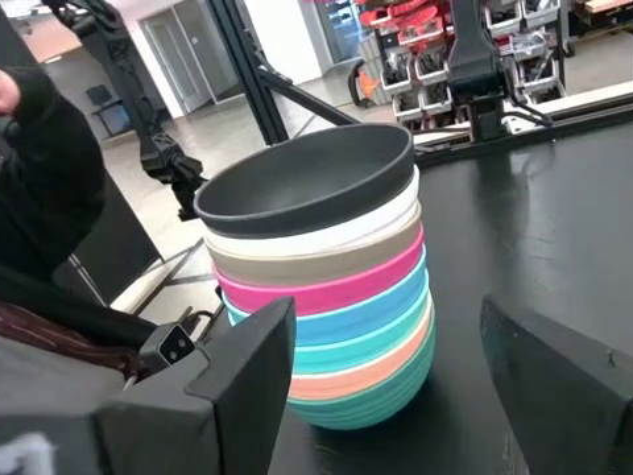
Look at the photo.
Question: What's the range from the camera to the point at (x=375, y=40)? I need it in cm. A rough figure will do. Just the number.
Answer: 232

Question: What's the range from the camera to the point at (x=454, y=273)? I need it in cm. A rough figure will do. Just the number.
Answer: 45

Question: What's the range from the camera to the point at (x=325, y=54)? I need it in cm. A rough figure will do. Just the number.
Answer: 506

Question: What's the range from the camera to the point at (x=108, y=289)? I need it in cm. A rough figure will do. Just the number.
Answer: 271

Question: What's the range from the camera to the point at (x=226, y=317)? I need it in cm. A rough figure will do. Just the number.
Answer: 54

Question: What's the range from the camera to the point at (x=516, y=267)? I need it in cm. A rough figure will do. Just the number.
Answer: 43

